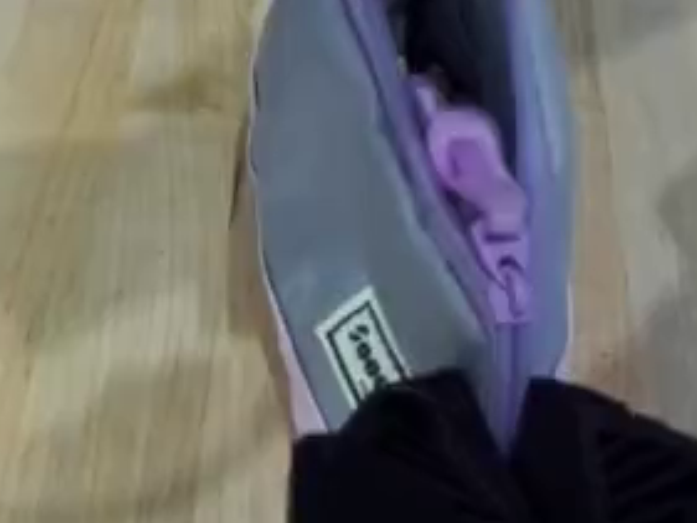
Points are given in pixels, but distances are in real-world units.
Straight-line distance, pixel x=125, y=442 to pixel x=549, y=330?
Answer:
139 mm
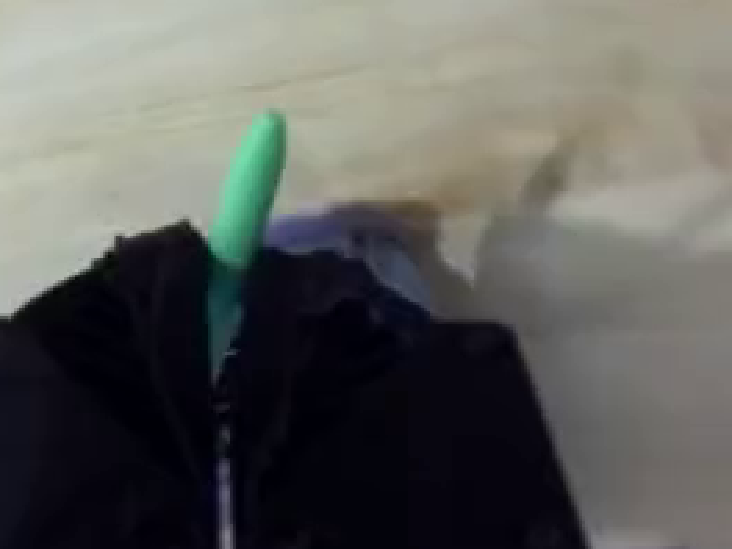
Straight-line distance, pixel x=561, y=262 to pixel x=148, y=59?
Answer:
189 mm
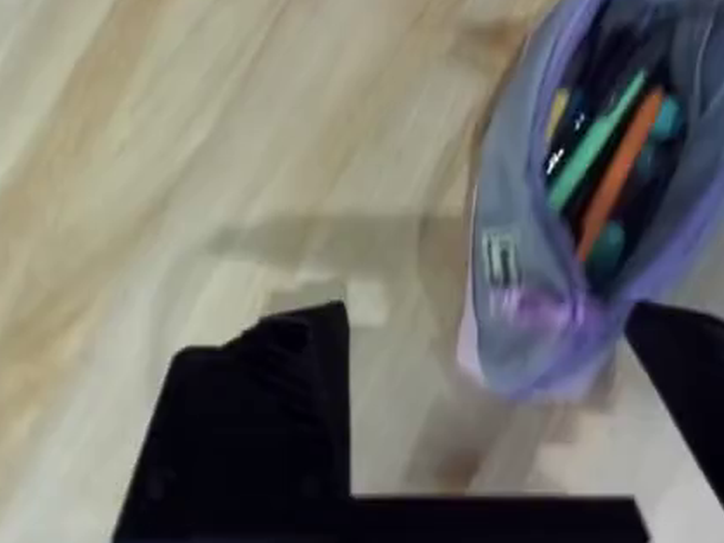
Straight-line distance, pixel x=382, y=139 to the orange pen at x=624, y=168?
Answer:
127 mm
